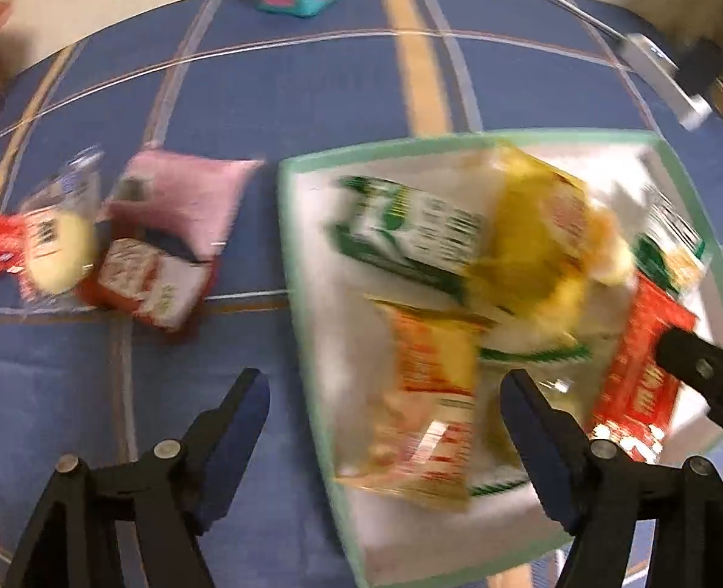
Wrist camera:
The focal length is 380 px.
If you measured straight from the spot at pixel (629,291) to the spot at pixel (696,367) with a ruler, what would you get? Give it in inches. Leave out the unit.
3.7
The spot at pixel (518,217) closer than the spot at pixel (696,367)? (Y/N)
N
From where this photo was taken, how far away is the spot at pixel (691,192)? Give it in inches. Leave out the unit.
7.4
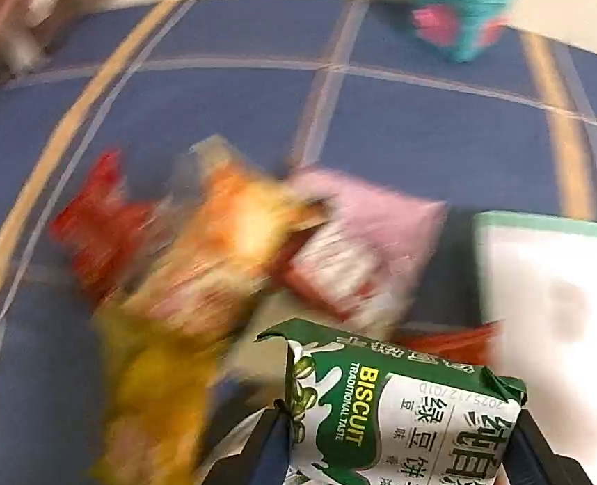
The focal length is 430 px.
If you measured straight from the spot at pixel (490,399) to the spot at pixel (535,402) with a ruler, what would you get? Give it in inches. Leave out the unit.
5.8
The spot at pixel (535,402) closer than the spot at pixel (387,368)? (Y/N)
N
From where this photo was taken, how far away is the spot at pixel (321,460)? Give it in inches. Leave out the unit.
4.0
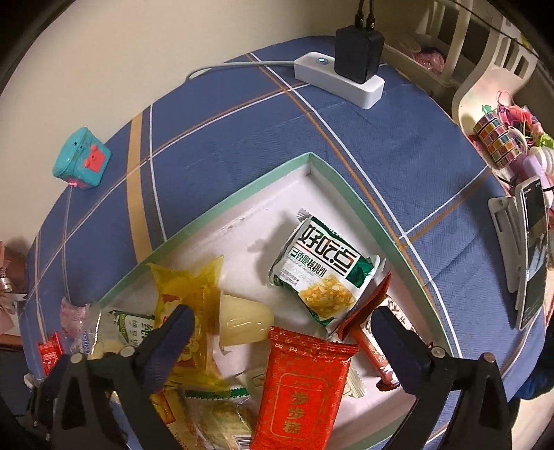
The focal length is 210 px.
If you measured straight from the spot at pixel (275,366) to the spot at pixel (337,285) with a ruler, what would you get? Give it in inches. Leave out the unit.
2.6
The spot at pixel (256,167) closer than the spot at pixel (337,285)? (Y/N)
N
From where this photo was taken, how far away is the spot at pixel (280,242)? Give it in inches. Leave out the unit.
6.8
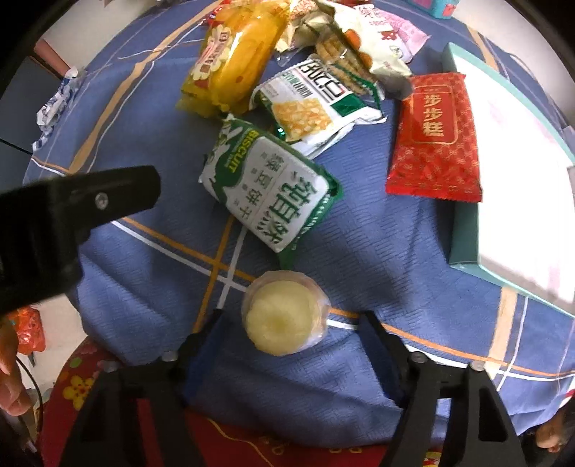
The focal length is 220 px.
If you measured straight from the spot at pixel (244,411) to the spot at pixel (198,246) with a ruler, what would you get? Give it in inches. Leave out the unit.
4.8
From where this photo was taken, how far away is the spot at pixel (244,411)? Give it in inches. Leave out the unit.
4.9
